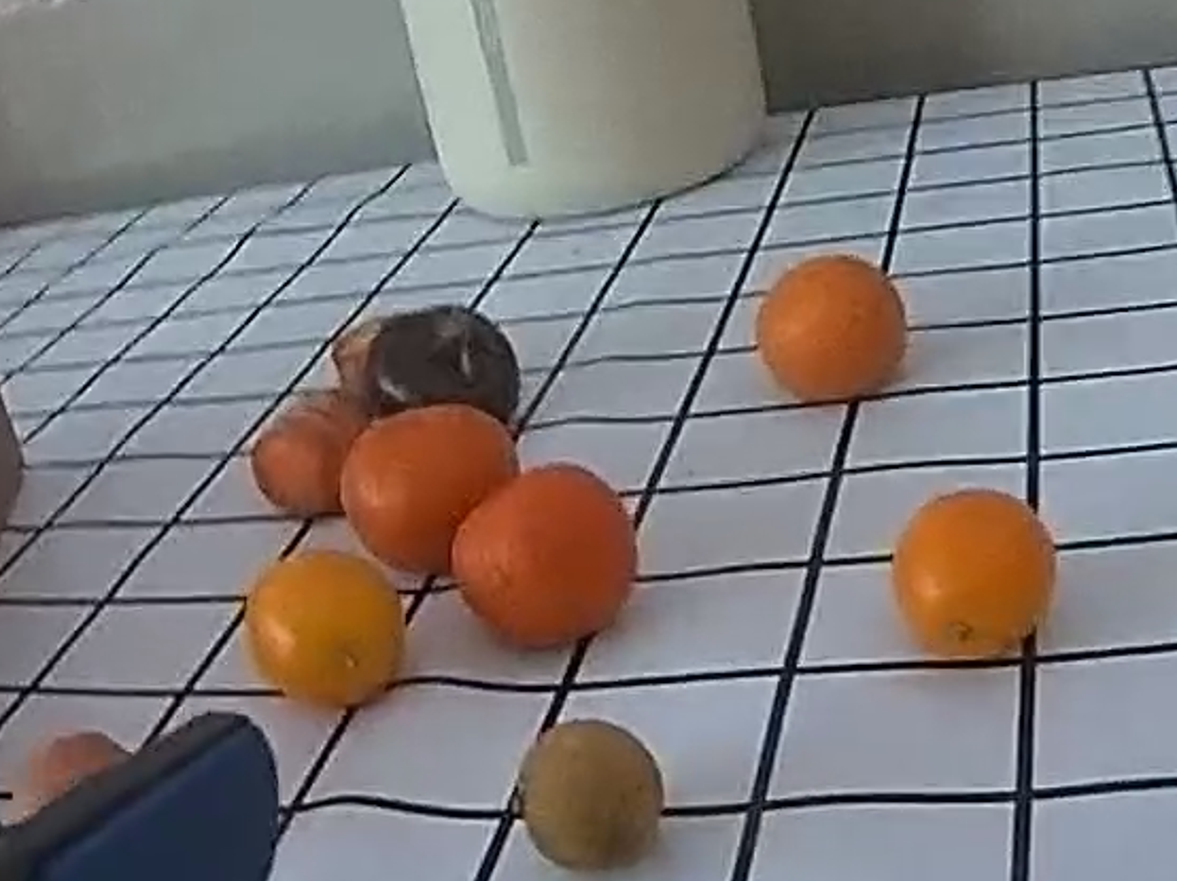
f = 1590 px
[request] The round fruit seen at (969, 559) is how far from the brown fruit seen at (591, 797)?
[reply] About 8.4 cm.
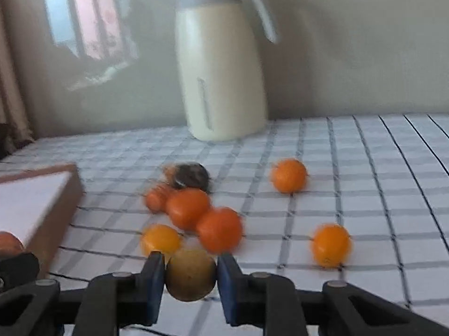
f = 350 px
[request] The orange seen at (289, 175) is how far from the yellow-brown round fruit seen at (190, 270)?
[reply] About 24.9 cm.
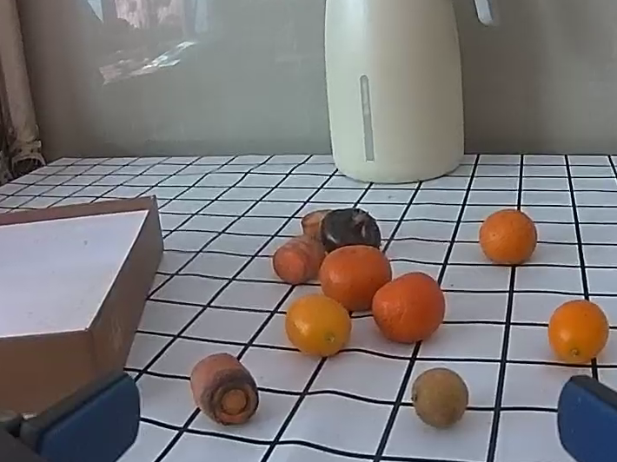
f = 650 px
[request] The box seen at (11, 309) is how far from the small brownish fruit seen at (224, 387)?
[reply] About 22.0 cm.
